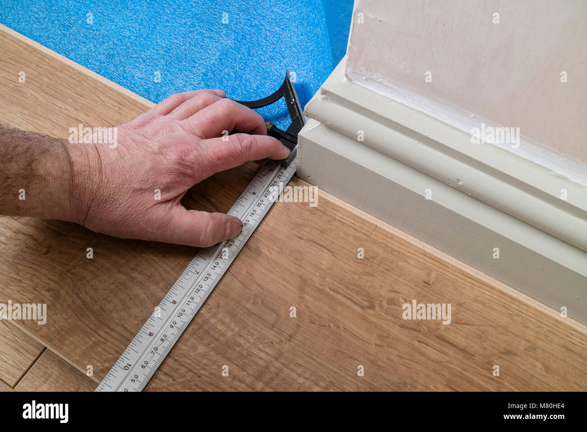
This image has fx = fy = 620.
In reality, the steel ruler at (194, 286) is 2 cm wide.
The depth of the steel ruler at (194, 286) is 43 cm.
